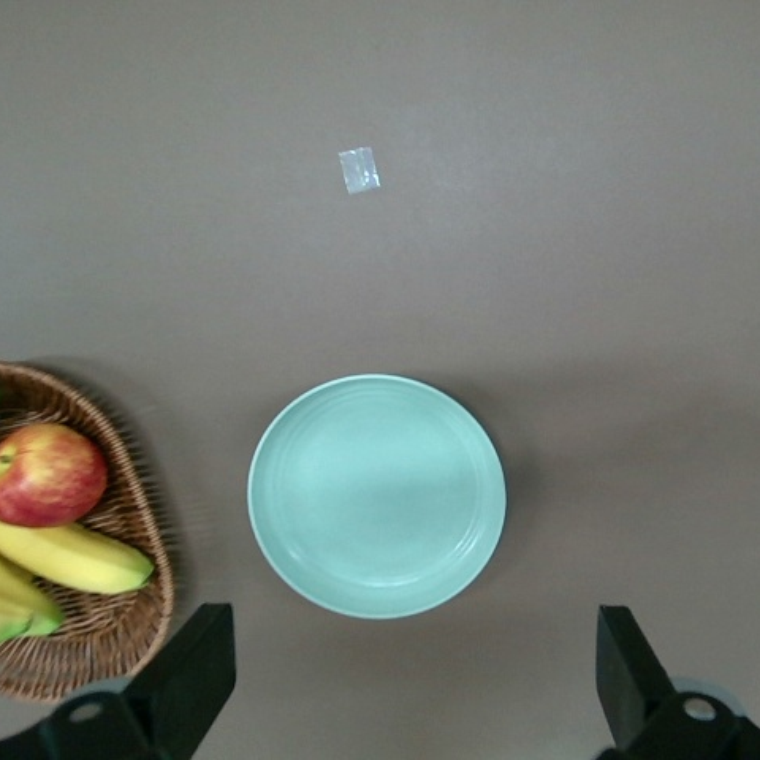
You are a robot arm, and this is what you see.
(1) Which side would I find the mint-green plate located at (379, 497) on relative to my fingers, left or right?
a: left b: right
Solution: a
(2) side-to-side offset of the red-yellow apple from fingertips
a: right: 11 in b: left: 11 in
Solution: b
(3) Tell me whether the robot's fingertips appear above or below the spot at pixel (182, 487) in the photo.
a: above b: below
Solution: b
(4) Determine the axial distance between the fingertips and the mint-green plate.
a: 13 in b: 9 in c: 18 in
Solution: a
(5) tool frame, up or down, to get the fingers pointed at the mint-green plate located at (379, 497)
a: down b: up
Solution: a
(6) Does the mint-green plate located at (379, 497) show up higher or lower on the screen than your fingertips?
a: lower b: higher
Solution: b
